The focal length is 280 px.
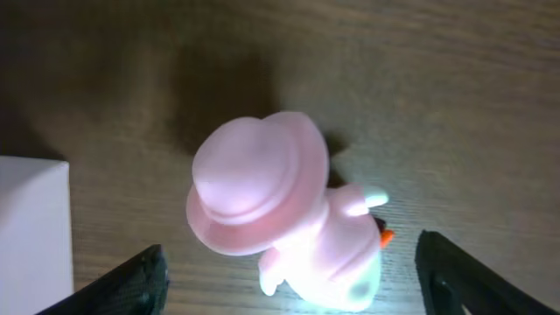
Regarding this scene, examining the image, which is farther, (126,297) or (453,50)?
(453,50)

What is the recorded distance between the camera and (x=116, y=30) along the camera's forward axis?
0.421 ft

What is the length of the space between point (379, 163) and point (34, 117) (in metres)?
0.177

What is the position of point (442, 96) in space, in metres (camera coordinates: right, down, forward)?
(0.092, -0.033, 0.158)

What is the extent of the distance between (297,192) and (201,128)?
6.9 cm

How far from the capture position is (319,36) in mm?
141

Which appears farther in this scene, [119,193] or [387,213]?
[387,213]

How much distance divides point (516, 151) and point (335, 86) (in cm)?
12.5

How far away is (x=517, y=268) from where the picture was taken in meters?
0.199

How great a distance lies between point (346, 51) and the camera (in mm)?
145

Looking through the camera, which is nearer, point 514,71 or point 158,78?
point 158,78

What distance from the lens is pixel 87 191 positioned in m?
0.144

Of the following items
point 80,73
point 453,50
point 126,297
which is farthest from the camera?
point 453,50

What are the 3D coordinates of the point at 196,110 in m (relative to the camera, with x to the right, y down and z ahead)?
(-0.041, -0.023, 0.142)

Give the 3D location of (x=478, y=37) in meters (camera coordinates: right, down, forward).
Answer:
(0.109, -0.065, 0.152)

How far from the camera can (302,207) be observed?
0.100 m

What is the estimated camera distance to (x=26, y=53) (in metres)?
0.126

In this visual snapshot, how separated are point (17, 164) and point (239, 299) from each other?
136mm

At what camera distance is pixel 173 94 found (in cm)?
13.9

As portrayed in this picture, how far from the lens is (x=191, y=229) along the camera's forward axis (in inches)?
6.20

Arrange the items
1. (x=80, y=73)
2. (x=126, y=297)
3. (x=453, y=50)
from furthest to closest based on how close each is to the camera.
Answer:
(x=453, y=50) > (x=80, y=73) > (x=126, y=297)

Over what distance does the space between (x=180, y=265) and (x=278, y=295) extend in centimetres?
6.3
